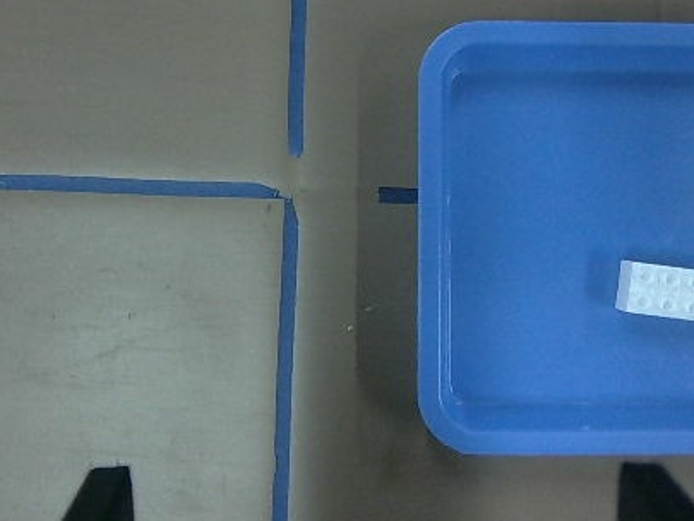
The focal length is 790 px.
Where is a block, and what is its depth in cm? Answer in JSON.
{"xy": [688, 295], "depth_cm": 49.8}
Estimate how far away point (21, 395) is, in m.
0.520
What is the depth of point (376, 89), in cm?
52.7
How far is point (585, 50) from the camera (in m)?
0.502
